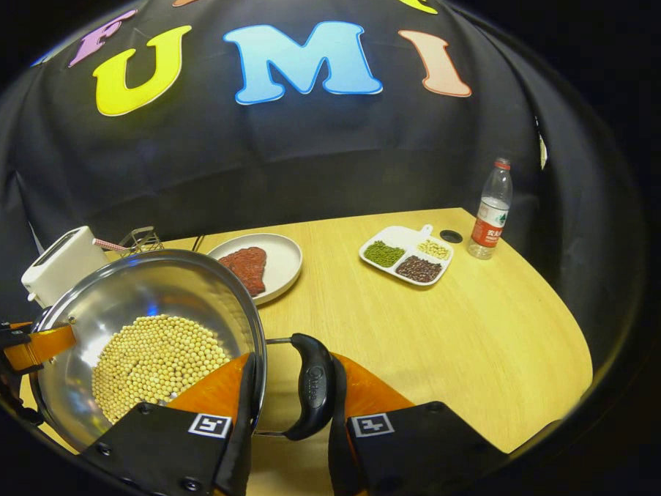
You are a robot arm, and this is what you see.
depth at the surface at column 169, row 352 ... 16.3cm
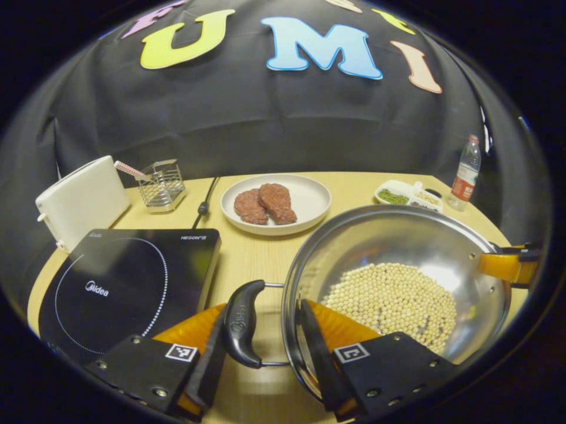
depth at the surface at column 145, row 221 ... 35.6cm
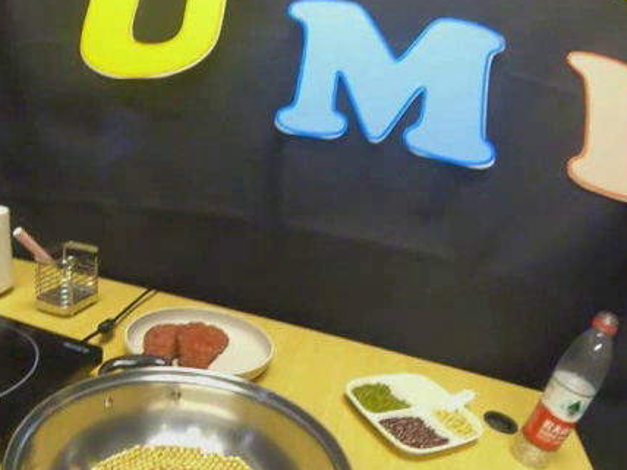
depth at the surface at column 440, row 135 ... 74.5cm
